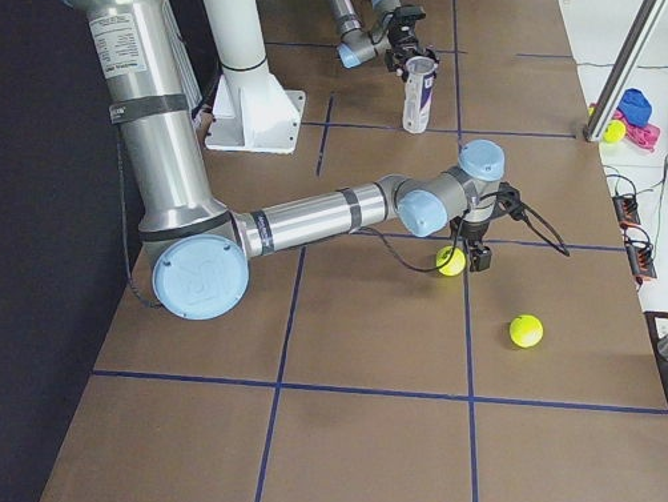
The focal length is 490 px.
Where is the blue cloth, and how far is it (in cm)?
(636, 108), 164.8 cm
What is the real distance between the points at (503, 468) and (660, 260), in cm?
76.0
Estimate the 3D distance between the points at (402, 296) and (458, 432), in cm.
32.0
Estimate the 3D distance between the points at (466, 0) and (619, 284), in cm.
128.1
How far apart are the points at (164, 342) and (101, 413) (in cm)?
17.6
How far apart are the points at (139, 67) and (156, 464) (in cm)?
73.4
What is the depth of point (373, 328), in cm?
109.3
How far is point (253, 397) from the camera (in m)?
1.008
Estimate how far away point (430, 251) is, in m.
1.214
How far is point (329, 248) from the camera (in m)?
1.222
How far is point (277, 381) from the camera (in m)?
1.027
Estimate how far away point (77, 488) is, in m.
0.912
